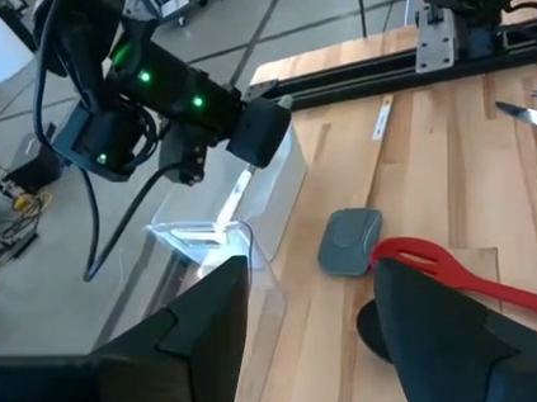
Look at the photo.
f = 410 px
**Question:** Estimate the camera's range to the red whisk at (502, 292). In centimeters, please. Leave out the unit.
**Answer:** 34.2

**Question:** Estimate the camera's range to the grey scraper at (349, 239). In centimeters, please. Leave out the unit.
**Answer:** 44.7

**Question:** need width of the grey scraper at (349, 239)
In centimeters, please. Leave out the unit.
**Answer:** 5.9

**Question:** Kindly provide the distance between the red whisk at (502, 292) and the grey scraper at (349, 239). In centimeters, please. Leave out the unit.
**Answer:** 15.6

